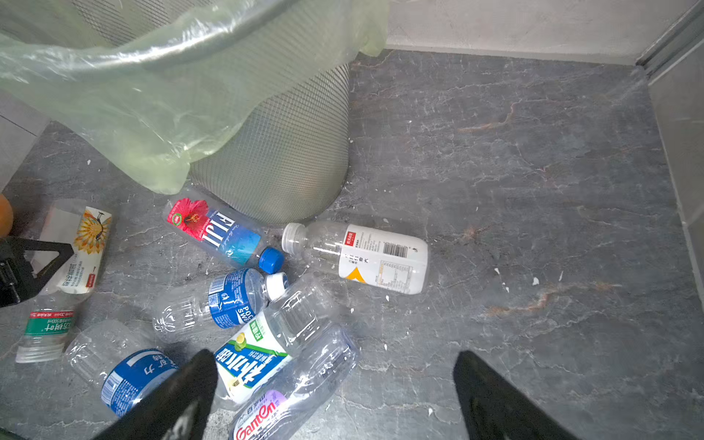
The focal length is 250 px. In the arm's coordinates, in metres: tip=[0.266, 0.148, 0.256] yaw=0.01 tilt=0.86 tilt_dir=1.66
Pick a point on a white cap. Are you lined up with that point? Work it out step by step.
White cap: pixel (277, 281)
Spot straight below the gripper: (357, 339)
Gap right in the image ≈ -0.100 m
Gap up in the image ≈ 0.062 m
Image right, in the arm's axes = (cos(yaw), sin(yaw)) = (cos(0.01), sin(0.01)) = (1.000, 0.010)
Image up, in the arm's axes = (-sin(yaw), cos(yaw)) = (-0.010, 1.000)
Move = gap right × image right + gap up × image up = -0.100 × (1.000, 0.010) + 0.062 × (-0.010, 1.000) = (-0.101, 0.061) m
New position = tip + move = (0.266, 0.148) + (-0.101, 0.061) = (0.165, 0.209) m
Distance to move = √((-0.101)² + 0.061²) = 0.118 m
Lined up (within 0.02 m)? 0.118 ≥ 0.02, so no
